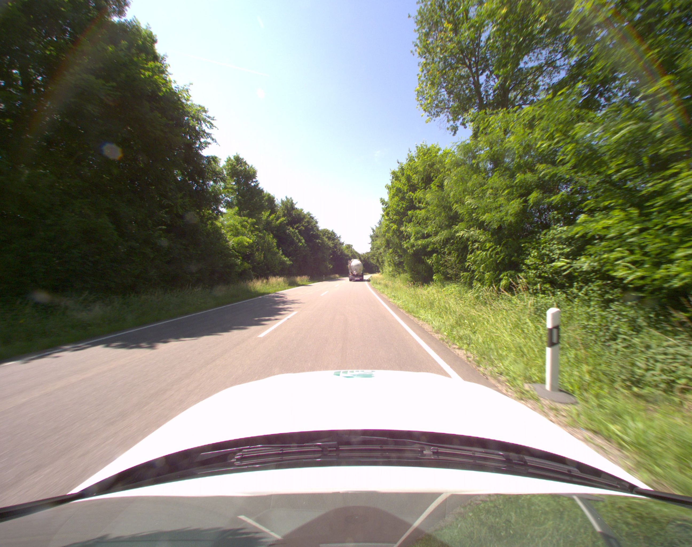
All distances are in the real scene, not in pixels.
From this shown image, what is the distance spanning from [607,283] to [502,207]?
4.15 m

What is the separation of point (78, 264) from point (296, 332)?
11.4m

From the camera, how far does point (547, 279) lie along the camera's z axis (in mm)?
7783

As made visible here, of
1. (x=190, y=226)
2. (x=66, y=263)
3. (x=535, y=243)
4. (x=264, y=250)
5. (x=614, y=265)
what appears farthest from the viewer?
(x=264, y=250)

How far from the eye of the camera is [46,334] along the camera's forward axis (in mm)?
6483

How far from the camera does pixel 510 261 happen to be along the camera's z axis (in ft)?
32.5

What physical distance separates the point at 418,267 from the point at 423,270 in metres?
2.85

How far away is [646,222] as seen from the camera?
15.5 ft

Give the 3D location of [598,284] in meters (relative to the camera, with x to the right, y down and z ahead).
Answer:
(5.79, 0.29, 6.04)

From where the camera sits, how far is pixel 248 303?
1357cm

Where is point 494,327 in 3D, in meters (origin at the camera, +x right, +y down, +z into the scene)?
(3.37, 1.27, 6.05)

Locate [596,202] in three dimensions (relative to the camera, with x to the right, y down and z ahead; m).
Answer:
(5.99, -1.68, 6.31)

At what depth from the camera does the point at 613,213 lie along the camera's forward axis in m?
4.91

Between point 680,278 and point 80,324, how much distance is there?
43.7 ft

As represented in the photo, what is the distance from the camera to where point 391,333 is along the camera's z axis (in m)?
6.53

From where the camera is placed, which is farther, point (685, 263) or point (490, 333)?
point (490, 333)

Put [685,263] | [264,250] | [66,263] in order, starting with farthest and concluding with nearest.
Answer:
[264,250] → [66,263] → [685,263]

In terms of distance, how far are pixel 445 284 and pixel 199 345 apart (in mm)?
13560

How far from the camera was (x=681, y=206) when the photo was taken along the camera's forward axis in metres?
4.00

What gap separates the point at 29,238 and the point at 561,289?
16.7m

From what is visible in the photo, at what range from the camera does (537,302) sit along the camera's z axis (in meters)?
7.51

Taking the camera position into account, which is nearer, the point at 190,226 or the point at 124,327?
the point at 124,327

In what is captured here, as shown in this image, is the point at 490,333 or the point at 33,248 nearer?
the point at 490,333
